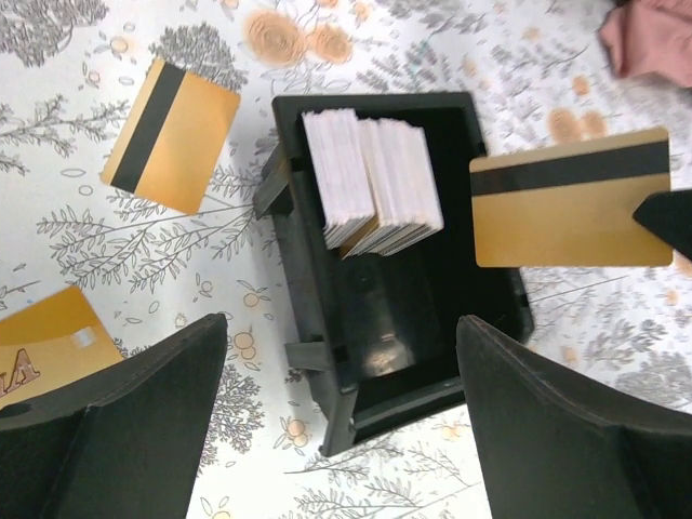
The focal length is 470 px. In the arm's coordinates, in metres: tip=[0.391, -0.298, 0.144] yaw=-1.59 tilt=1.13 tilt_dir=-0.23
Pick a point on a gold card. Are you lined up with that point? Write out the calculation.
Gold card: at (558, 195)
Spot straight below the gripper: (251, 341)
Gap right in the image ≈ 0.100 m
Gap up in the image ≈ 0.058 m
Image right, in the arm's axes = (cos(yaw), sin(yaw)) = (cos(-1.59), sin(-1.59)) = (-0.019, -1.000)
Image up, in the arm's axes = (-sin(yaw), cos(yaw)) = (1.000, -0.019)
Move = gap right × image right + gap up × image up = 0.100 × (-0.019, -1.000) + 0.058 × (1.000, -0.019) = (0.056, -0.101) m
New position = tip + move = (0.391, -0.298) + (0.056, -0.101) = (0.447, -0.399) m
Distance to move = √(0.056² + (-0.101)²) = 0.115 m
Lined up (within 0.02 m)? 0.115 ≥ 0.02, so no
